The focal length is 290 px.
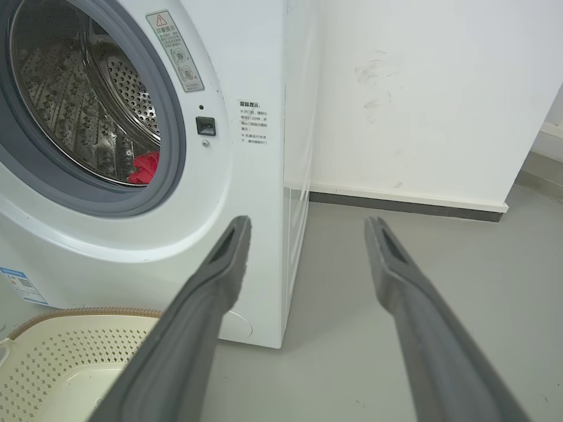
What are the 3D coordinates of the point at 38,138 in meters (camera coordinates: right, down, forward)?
(-0.424, -0.128, 0.521)

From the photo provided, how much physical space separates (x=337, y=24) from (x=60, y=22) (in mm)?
627

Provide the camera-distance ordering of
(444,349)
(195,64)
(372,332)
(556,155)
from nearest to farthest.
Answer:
(444,349)
(195,64)
(372,332)
(556,155)

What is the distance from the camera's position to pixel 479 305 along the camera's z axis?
2.306 ft

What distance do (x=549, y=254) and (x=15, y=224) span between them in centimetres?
135.7

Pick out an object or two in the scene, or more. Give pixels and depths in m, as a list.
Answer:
- clothes (145, 168): 0.587 m

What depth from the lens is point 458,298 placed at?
71.9 cm

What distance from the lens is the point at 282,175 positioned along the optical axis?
360 mm

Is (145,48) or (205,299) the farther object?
(145,48)

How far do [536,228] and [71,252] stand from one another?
134.4cm

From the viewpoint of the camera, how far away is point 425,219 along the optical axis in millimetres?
1001

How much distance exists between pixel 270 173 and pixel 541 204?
126.4 cm

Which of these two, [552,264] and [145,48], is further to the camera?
[552,264]

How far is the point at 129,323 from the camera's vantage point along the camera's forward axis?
0.541m

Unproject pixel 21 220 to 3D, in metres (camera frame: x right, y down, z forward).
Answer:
(-0.452, 0.017, 0.521)

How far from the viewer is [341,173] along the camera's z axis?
100.5 cm

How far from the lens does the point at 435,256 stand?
84.8 centimetres

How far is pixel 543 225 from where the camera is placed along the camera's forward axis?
3.134 feet
